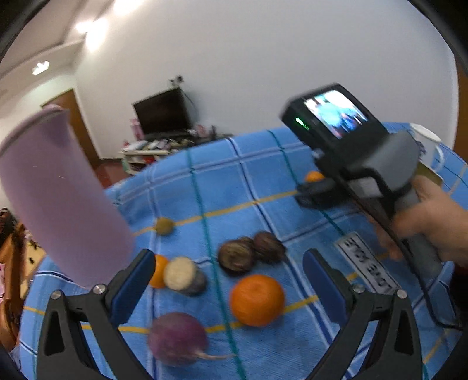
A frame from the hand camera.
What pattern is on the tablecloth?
Stripes with small printed motifs
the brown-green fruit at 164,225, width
27 mm
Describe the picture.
Black gripper fingers reach over several round fruits on a cloth-covered table, while a person's hand holds a dark device on the right.
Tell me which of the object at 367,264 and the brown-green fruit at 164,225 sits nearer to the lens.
the object at 367,264
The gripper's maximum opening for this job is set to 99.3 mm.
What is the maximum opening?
99.3 mm
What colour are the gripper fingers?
The gripper fingers are black.
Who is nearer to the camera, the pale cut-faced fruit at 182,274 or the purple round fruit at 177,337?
the purple round fruit
